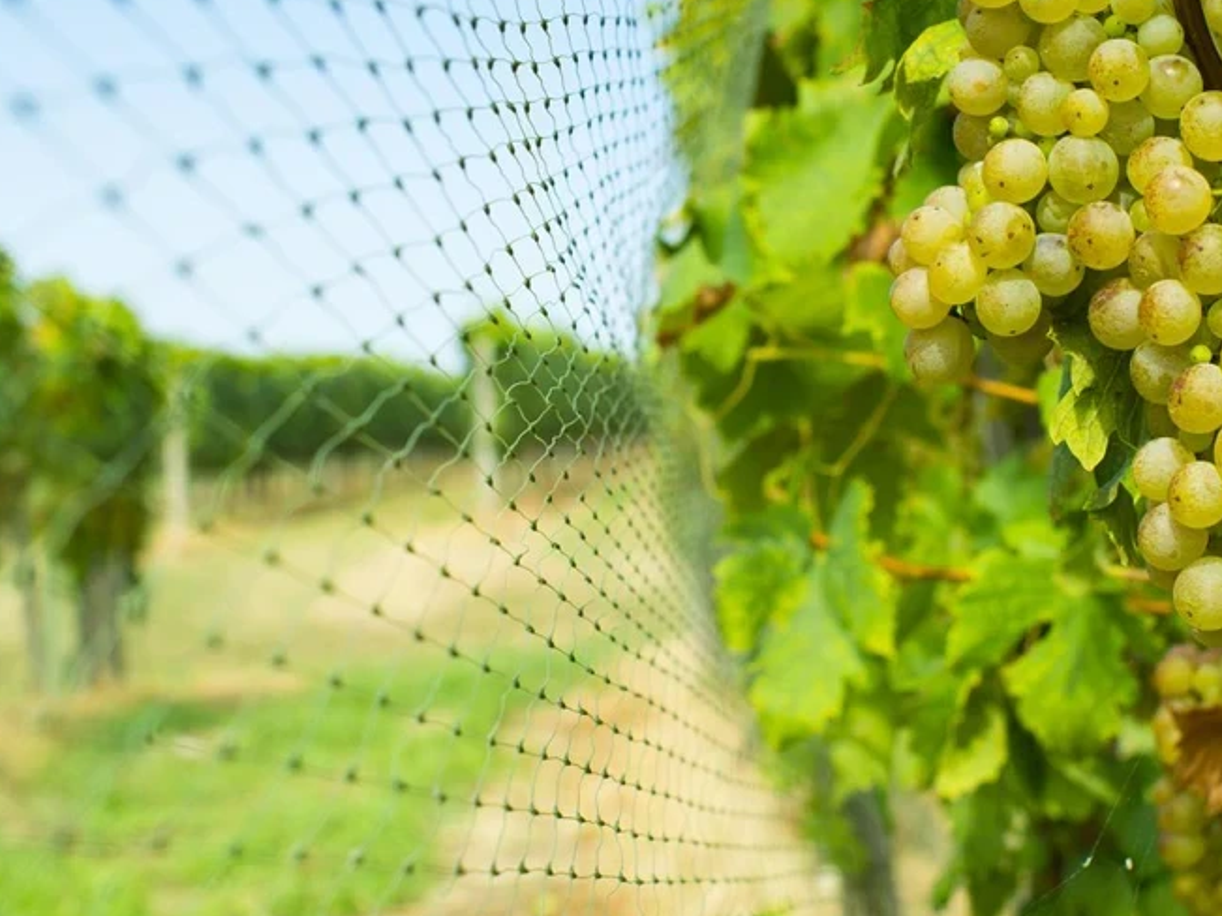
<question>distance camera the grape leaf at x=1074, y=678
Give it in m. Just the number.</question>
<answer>0.719</answer>
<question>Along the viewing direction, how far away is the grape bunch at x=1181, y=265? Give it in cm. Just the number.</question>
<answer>47.2</answer>
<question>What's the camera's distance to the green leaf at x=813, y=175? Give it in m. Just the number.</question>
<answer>0.797</answer>
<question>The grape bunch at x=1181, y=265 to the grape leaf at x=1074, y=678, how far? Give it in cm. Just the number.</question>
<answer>28.0</answer>
